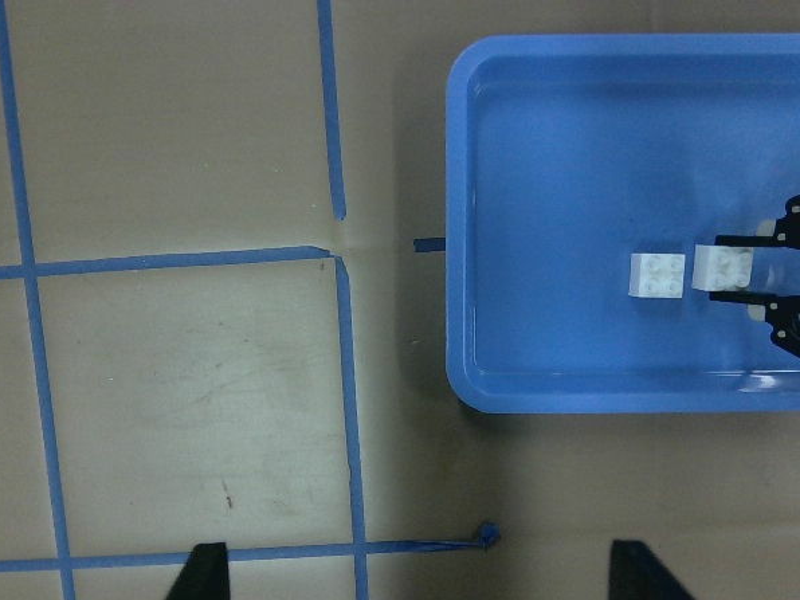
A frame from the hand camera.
what depth is the tray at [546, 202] at
[A] 68 centimetres
[B] 46 centimetres
[C] 99 centimetres
[D] 32 centimetres
Answer: [B]
In order to align with the tray, should the arm translate left or right?
[A] right
[B] left
Answer: [A]
Before grasping, in my camera's picture, do I need to go up or down to point straight at the tray?
[A] down
[B] up
Answer: [B]
